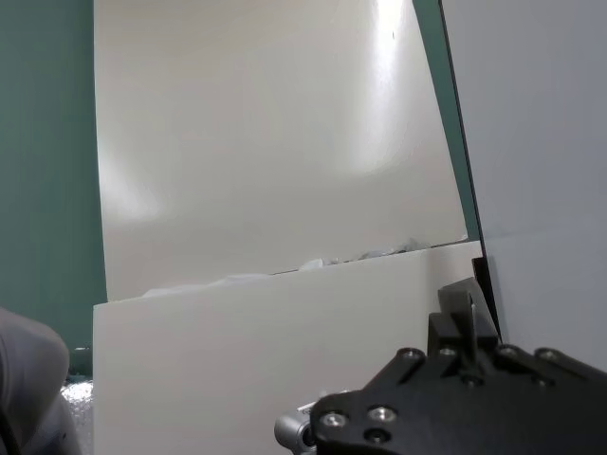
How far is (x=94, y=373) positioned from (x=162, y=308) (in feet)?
0.59

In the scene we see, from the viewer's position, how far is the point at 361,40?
4.567 feet

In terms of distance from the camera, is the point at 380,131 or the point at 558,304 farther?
the point at 380,131

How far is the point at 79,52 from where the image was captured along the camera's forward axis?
1.52 metres

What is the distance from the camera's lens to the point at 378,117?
1.34 m

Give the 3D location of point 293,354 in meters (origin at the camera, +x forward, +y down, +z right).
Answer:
(1.087, 0.227, -0.034)

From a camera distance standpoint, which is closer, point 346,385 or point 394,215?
point 346,385

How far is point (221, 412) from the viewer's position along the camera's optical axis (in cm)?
109.2

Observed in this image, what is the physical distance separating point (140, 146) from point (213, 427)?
71.7 centimetres

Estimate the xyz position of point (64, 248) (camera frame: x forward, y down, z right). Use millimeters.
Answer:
(1398, 33, -598)

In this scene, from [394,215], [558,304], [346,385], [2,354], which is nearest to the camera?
[2,354]

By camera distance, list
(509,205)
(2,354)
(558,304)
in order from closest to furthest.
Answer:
(2,354) → (558,304) → (509,205)

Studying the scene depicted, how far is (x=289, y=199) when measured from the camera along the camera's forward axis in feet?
4.34

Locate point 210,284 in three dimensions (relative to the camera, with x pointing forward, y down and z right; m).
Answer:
(1.182, 0.102, -0.209)

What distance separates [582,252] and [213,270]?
936 mm

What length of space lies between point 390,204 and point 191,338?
0.52 m

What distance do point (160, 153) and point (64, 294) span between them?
1.331 ft

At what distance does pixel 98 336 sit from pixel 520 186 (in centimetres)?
89.2

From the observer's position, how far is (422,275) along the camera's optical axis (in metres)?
1.06

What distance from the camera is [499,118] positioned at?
2.183 ft

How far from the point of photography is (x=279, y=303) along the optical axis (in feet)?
3.67

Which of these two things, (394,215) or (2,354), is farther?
(394,215)

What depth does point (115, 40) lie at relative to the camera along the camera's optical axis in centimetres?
151.9
